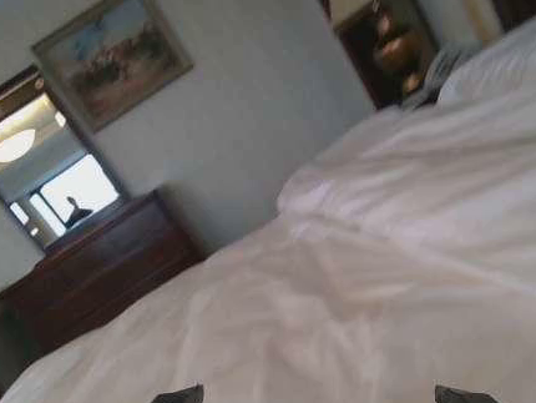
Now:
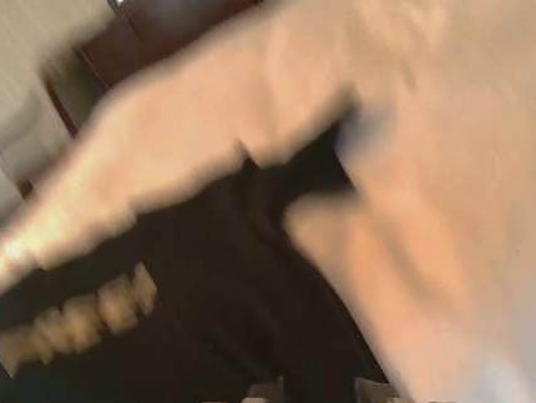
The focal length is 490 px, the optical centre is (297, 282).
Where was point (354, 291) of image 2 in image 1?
out of view
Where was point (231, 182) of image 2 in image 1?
out of view
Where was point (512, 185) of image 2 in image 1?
out of view
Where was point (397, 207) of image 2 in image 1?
out of view
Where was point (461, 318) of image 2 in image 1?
out of view
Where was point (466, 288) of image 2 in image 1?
out of view
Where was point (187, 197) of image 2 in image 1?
out of view
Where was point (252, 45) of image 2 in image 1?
[163, 335]
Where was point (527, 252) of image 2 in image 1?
out of view
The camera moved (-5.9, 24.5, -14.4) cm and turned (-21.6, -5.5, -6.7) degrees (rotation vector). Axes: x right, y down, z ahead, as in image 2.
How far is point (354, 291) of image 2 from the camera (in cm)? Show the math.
Match in image 1: out of view, so can't triangulate
Estimated depth ≈ 34.9 cm
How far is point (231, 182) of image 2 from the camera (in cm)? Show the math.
Match in image 1: out of view, so can't triangulate
Estimated depth ≈ 57.8 cm
